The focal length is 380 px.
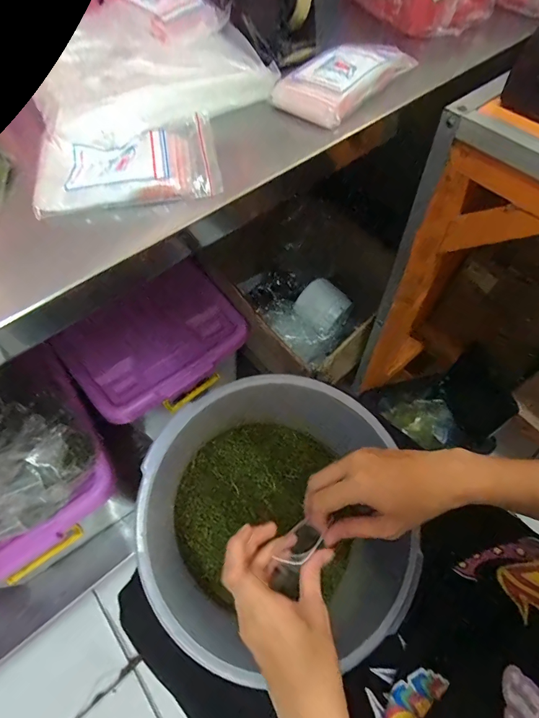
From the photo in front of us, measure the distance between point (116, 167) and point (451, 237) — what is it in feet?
1.296

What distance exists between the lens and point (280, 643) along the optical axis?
0.868 feet

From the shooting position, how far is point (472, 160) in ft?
1.351

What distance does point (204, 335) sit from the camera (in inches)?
34.13

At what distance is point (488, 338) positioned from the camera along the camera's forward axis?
0.802 meters

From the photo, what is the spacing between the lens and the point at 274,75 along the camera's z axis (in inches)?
15.24

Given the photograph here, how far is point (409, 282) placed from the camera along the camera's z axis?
61.8cm

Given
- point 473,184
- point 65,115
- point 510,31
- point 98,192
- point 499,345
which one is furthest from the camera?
point 499,345

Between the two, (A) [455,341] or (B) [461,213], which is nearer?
(B) [461,213]

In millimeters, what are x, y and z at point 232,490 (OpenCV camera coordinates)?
(-50, 176, 515)

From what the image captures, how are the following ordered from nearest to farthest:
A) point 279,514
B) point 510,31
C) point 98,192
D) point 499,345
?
1. point 98,192
2. point 279,514
3. point 510,31
4. point 499,345

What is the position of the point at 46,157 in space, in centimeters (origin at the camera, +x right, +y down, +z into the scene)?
(-19.2, -17.4, 33.2)

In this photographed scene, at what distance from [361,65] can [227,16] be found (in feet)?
0.621

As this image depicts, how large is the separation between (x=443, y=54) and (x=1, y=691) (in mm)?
1419

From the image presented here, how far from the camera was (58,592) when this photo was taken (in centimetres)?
88.5

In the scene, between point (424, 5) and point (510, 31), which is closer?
point (424, 5)

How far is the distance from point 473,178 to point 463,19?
0.813 feet

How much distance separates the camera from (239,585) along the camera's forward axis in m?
0.269

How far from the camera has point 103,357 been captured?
2.597 feet

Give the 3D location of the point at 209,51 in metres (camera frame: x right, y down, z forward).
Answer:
(-0.063, -0.319, 0.399)

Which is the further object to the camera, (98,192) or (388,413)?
(388,413)

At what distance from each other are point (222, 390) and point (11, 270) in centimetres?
25.8

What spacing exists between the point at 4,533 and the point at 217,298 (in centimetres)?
56.9
